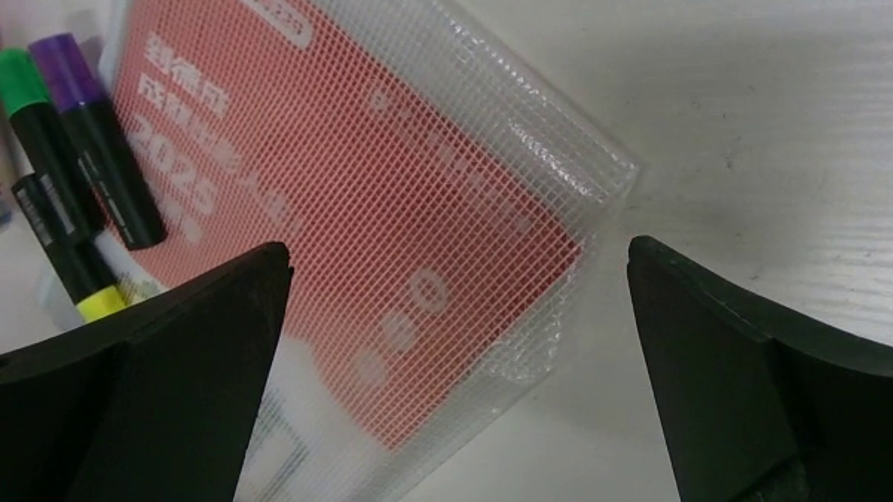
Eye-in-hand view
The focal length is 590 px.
- Taking max over x of the image's centre point and the green marker near 34,119, which would be picked, the centre or the object?
- the centre
- Cropping away the half of the image without the green marker near 34,119, which half would be kept, right or left?
- left
